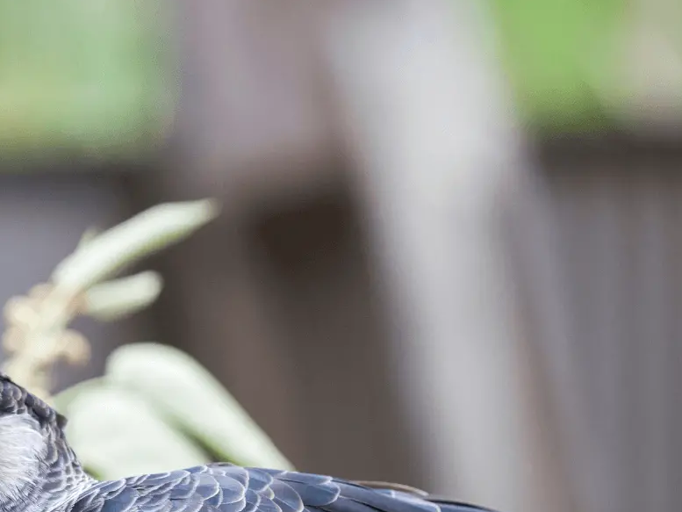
Please report the distance between the lens and the green leaf at (192,403). A rough figure will do.
78cm.

Hey, how wide's the green leaf at (192,403)? A rough figure will do.
5cm.

